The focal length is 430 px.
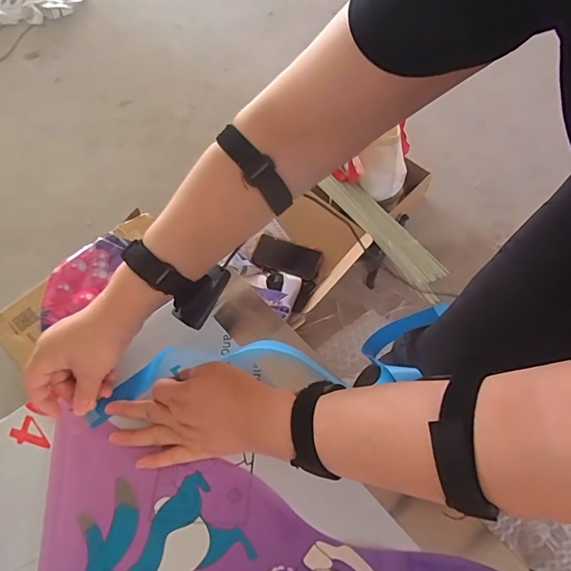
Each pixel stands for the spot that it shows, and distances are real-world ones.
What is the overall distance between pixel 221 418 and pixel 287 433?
0.238 ft

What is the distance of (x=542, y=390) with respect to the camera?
0.802ft

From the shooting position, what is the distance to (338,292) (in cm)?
102.4

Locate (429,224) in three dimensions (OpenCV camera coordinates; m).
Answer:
(0.373, -0.159, 1.122)

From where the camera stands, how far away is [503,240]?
107.4 cm

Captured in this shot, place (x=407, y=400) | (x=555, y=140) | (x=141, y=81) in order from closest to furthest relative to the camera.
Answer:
(x=407, y=400) < (x=555, y=140) < (x=141, y=81)

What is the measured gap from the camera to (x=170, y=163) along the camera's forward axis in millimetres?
1220

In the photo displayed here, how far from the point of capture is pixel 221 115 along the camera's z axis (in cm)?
131.4

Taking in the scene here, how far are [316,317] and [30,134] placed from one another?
3.221ft

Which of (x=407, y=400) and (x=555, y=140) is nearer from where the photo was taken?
(x=407, y=400)

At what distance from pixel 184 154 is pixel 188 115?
15.4cm

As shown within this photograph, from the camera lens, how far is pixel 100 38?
1.458 m

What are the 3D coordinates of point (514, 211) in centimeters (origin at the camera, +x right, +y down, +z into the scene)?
(58.0, -18.9, 110.1)

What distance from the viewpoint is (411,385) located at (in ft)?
1.019

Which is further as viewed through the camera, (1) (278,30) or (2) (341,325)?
(1) (278,30)

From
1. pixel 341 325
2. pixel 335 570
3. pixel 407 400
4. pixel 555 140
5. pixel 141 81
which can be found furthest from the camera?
pixel 141 81

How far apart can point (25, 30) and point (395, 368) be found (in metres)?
1.700

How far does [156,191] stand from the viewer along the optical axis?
3.830 feet

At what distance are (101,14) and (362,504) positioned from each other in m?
1.750

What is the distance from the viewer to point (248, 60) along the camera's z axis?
4.627ft

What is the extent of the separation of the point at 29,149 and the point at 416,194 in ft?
3.505

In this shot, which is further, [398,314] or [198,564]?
[398,314]

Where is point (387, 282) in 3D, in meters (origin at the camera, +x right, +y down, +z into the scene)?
(0.240, -0.007, 1.024)
